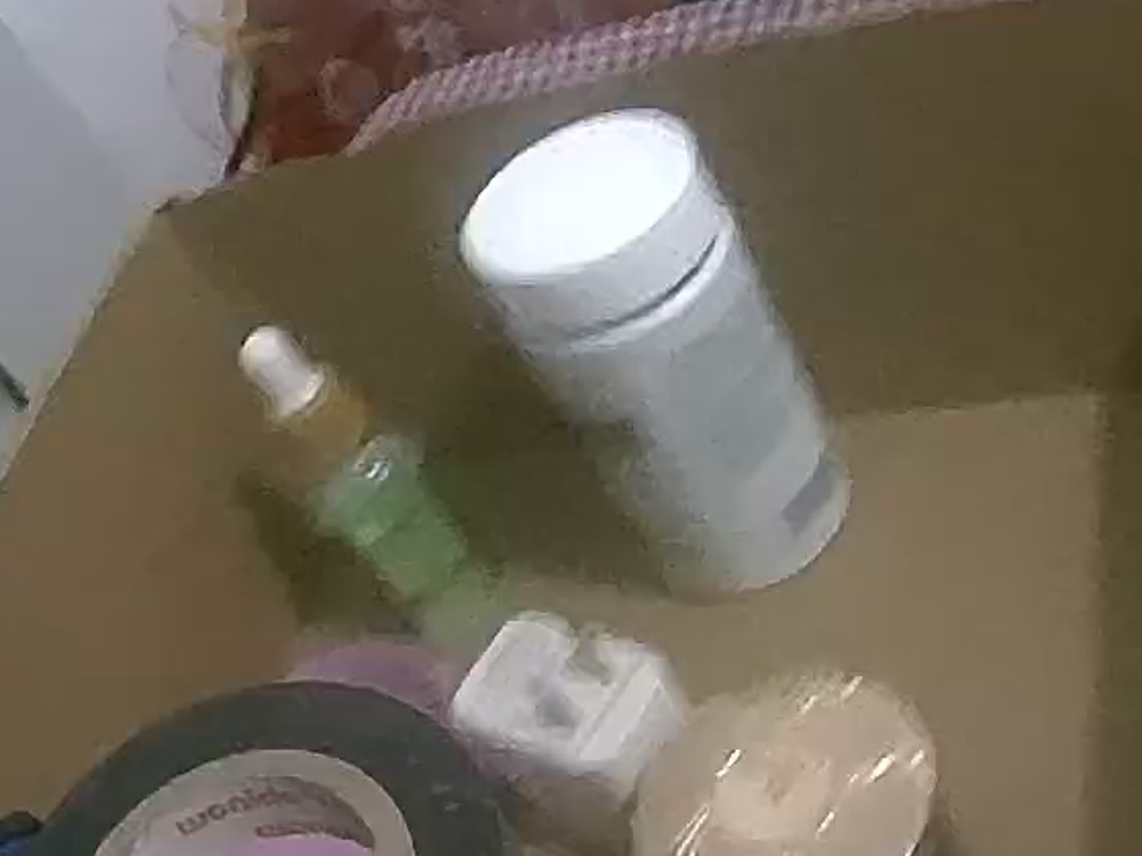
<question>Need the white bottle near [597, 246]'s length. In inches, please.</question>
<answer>Approximately 4 in.</answer>
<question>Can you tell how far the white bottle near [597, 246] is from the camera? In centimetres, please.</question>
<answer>Approximately 28 cm.</answer>
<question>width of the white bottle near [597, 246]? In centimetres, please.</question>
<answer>Approximately 5 cm.</answer>
